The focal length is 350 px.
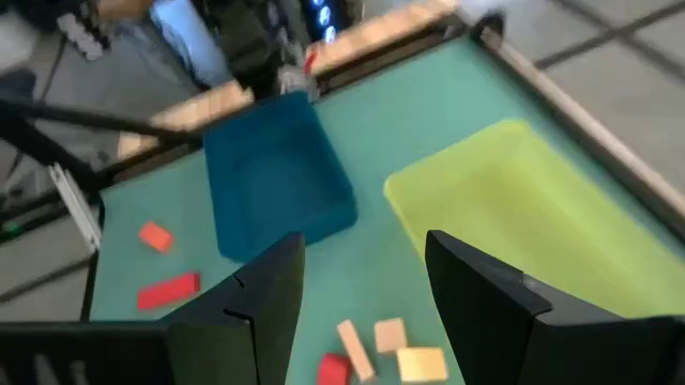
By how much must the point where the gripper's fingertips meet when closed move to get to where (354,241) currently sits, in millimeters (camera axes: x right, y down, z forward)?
(9, 47, 357)

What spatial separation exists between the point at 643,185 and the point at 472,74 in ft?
0.94

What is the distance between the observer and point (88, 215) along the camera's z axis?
0.59 m

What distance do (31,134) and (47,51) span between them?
3893 millimetres

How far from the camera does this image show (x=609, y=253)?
1.183ft

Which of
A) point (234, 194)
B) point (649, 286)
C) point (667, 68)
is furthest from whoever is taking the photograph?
point (667, 68)

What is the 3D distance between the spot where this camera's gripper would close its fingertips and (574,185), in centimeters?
35.8

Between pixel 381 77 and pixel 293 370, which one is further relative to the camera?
pixel 381 77

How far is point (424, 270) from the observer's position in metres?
0.42

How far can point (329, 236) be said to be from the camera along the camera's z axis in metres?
0.48

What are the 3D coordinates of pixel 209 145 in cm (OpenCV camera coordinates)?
(-21.2, -7.4, 56.4)

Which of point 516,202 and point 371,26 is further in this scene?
point 371,26

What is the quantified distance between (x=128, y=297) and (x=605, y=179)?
0.67 metres

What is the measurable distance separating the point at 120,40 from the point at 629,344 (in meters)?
2.03

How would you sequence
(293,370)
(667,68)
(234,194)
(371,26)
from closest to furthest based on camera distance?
(293,370) < (234,194) < (371,26) < (667,68)

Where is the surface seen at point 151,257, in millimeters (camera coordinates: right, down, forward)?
(-297, 103, 546)

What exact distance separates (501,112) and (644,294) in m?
0.29

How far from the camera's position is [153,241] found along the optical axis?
549 mm

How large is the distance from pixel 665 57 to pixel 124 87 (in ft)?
10.34

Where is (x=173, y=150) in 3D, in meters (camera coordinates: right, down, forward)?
(-0.319, -0.080, 0.668)

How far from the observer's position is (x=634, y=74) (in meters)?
1.52

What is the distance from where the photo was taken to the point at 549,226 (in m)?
0.40

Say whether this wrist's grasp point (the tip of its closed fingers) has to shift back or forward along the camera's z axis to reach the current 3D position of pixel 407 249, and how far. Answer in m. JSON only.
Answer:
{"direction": "forward", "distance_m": 0.330}

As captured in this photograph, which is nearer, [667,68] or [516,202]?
[516,202]

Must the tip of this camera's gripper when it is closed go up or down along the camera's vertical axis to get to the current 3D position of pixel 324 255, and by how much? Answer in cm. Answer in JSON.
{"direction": "down", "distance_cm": 6.6}

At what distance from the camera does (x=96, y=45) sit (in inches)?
60.85

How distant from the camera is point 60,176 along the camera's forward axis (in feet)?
1.89
